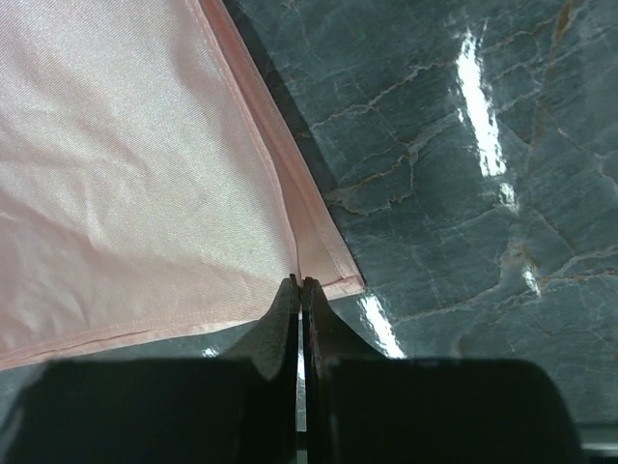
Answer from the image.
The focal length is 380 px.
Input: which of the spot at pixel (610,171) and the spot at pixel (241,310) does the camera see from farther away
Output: the spot at pixel (241,310)
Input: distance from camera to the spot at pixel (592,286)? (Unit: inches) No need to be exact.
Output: 6 inches
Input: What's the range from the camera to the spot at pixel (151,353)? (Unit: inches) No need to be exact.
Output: 9 inches
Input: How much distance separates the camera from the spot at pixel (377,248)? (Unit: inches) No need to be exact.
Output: 6 inches
